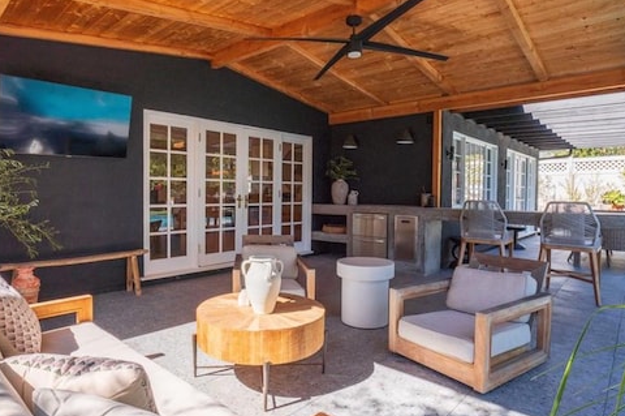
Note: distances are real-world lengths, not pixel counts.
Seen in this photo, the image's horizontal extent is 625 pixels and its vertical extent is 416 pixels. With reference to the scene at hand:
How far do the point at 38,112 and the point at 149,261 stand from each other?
2.11 meters

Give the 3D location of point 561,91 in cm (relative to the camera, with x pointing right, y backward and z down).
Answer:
(309, -549, -145)

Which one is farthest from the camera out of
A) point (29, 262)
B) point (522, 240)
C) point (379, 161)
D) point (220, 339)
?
point (522, 240)

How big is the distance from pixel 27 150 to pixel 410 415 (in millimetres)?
4131

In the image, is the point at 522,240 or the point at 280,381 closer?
the point at 280,381

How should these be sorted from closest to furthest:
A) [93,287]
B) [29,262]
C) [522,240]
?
1. [29,262]
2. [93,287]
3. [522,240]

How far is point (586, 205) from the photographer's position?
4.79 meters

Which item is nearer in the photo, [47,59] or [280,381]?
[280,381]

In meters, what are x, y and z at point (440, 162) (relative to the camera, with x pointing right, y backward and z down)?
(1.94, -6.59, -0.70)

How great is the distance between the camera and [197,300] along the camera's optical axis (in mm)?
4534

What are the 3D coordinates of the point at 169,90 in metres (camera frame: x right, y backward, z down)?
(-1.87, -5.33, -1.53)

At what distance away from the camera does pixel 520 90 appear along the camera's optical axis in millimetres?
5780

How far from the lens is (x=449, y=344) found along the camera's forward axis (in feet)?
9.00

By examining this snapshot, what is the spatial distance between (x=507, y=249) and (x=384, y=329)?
186 inches

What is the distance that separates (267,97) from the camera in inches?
264

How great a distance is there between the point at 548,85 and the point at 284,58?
341 centimetres

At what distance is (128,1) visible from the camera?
3655mm

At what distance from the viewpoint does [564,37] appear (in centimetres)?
469

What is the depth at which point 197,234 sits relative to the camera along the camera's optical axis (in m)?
5.72

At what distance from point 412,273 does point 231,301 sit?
13.2ft

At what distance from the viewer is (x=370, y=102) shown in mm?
7089

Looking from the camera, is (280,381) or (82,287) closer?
(280,381)

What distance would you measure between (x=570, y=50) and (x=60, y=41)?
563 cm
